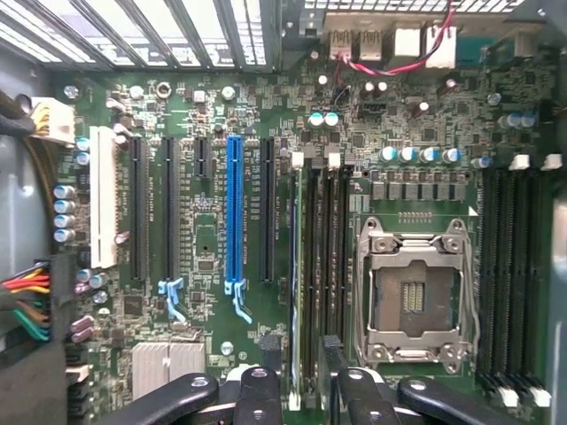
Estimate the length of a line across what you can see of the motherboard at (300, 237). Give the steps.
Actual size ≈ 32.0 cm
Opposite edges: (56, 237), (549, 237)
Size in pixels = 549 - 56 = 493 px
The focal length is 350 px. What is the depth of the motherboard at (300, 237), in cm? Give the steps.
Depth = focal length * actual size / size in pixels = 350 * 32.0 / 493 = 22.7 cm
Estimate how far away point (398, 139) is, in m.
0.226
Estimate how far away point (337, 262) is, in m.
0.226
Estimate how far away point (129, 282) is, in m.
0.228
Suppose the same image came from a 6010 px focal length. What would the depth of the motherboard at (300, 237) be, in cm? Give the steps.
Depth = focal length * actual size / size in pixels = 6010 * 32.0 / 493 = 390.1 cm
